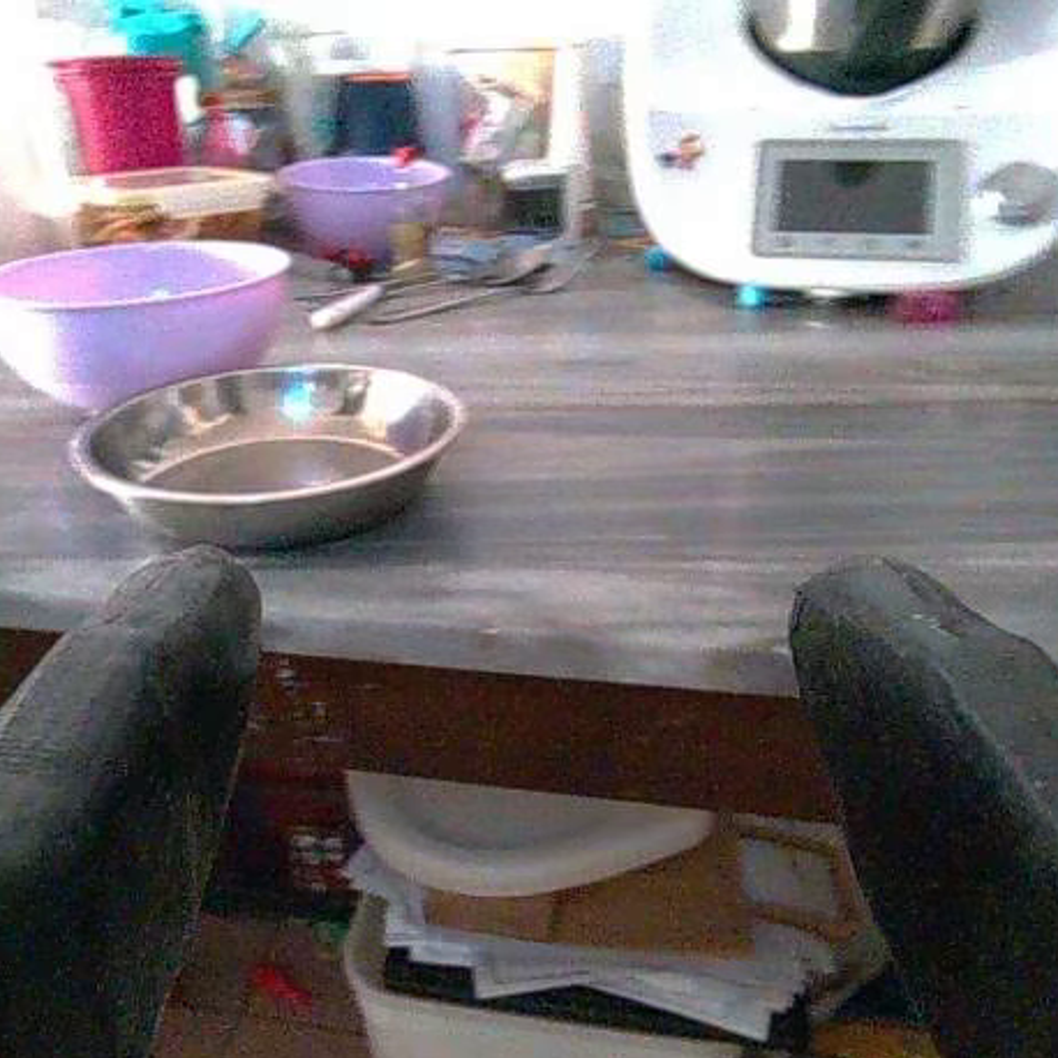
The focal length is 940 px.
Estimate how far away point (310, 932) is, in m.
1.036
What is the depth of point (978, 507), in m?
0.339
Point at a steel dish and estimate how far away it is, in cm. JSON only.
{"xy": [269, 446], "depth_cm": 37.7}
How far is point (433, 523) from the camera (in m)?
0.338
